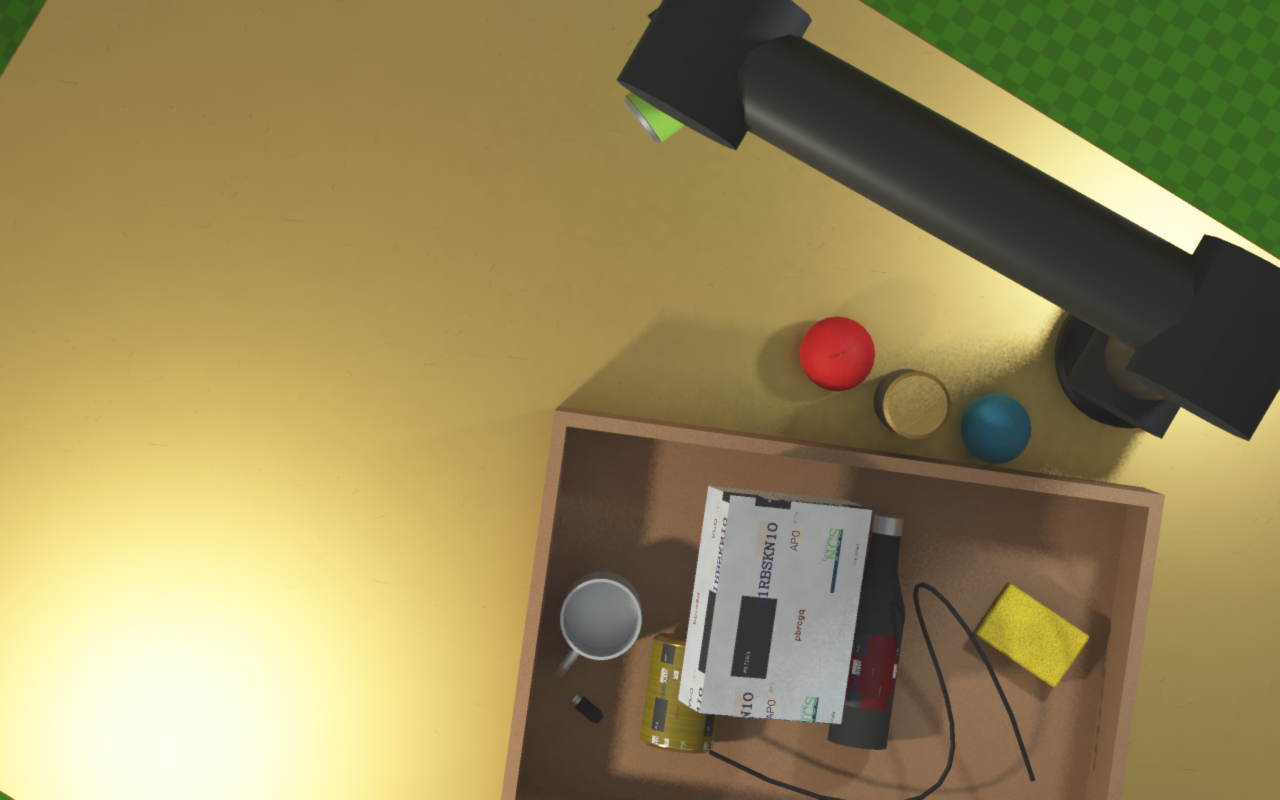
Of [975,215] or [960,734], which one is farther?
[960,734]

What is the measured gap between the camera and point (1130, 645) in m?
2.71

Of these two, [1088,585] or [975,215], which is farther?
[1088,585]

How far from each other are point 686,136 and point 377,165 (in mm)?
314

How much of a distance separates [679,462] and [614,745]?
0.30 meters

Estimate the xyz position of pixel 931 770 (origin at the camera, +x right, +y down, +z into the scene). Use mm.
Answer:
(297, 377, 2830)

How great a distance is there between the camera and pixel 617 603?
9.253ft

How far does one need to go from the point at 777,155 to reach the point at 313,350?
1.674ft

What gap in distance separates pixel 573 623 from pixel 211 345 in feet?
1.52

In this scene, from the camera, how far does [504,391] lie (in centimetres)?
282.0

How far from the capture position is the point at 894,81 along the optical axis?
2810mm

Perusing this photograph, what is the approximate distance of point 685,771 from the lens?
9.285ft

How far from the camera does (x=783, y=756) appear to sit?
2.83m

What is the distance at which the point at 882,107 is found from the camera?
2.14 meters

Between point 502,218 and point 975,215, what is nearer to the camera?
point 975,215

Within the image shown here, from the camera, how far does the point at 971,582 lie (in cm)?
282.3

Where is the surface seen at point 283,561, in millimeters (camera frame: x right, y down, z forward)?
(-363, 164, 2826)
